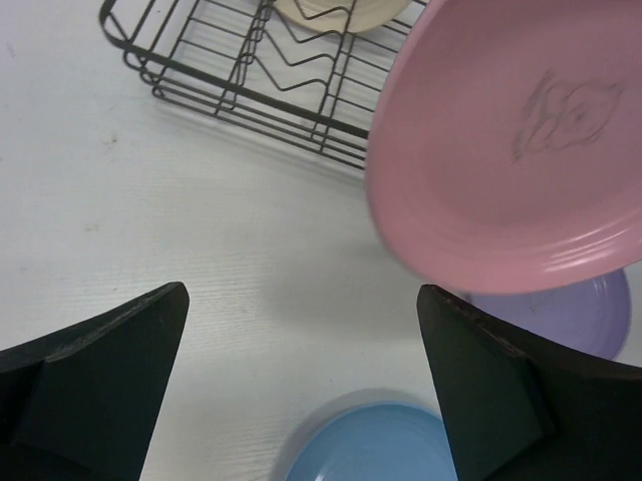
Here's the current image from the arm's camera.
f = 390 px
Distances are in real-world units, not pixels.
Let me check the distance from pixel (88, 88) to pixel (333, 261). ~29.2 cm
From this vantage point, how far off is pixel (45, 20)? ~38.5 cm
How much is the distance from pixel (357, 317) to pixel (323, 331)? ~3.6 cm
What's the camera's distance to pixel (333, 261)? ~38.6 cm
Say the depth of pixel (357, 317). ~37.7 cm
